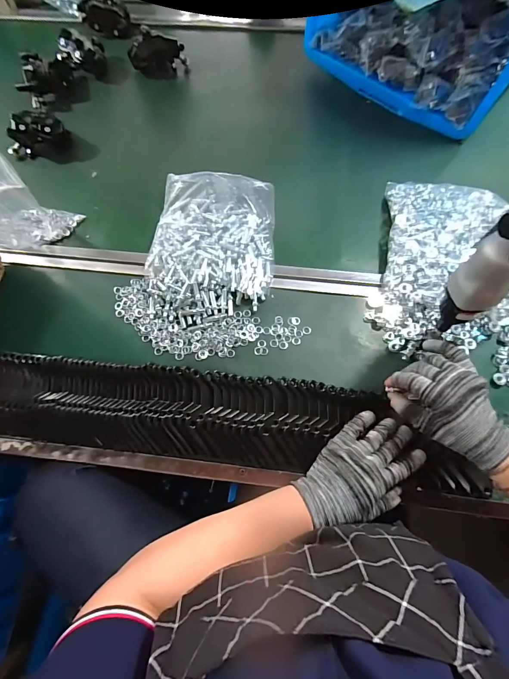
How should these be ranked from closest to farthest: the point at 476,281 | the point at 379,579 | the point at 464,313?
the point at 379,579 → the point at 476,281 → the point at 464,313

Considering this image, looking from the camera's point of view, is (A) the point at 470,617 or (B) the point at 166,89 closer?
(A) the point at 470,617

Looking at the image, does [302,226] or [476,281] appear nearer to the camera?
[476,281]

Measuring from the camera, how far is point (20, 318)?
20.76 inches

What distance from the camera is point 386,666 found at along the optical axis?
18.3 cm

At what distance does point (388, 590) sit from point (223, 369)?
1.048 feet

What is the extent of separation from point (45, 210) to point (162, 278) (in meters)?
0.27

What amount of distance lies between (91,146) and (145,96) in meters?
0.20

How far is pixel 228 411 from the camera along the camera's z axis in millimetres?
440

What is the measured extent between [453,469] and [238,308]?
36.2 centimetres

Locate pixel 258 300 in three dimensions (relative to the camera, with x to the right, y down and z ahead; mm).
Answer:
(6, -60, 512)

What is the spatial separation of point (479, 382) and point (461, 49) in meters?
0.62

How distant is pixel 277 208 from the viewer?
0.57m

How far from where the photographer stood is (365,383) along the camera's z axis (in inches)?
18.48

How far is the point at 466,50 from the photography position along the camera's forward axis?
1.921 feet

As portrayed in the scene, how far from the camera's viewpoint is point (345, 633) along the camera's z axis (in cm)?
19.7

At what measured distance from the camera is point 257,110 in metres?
0.71

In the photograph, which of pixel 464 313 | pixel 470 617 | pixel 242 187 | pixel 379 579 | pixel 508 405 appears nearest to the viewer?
pixel 470 617

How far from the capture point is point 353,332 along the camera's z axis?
1.625 ft

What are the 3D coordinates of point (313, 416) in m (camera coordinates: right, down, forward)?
(0.078, 0.102, 0.437)

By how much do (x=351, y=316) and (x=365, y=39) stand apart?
0.55 m

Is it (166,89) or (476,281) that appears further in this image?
(166,89)

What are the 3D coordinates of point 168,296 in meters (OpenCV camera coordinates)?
(-0.132, -0.065, 0.504)
